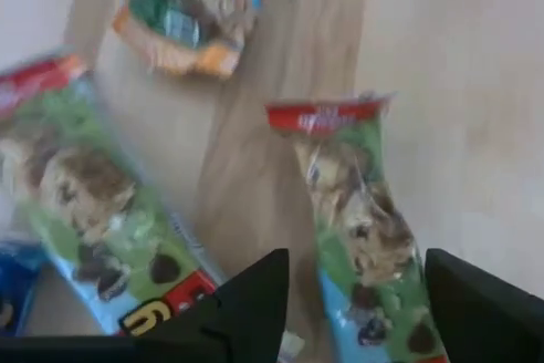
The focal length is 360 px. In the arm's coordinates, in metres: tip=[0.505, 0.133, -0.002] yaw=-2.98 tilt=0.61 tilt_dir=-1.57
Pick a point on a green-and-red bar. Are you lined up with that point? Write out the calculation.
Green-and-red bar: at (356, 221)
Spot straight below the gripper: (358, 263)
Error right in the image ≈ -0.002 m
Error up in the image ≈ 0.011 m
Image right, in the arm's axes = (cos(yaw), sin(yaw)) = (cos(-2.98), sin(-2.98)) = (-0.987, -0.161)
Image up, in the arm's axes = (-sin(yaw), cos(yaw)) = (0.161, -0.987)
Move = error right × image right + error up × image up = -0.002 × (-0.987, -0.161) + 0.011 × (0.161, -0.987) = (0.004, -0.011) m
Goal = tip + move = (0.505, 0.133) + (0.004, -0.011) = (0.509, 0.122) m
Distance to move = √(0.004² + (-0.011)²) = 0.012 m
Lined up (within 0.02 m)? 0.012 < 0.02, so yes
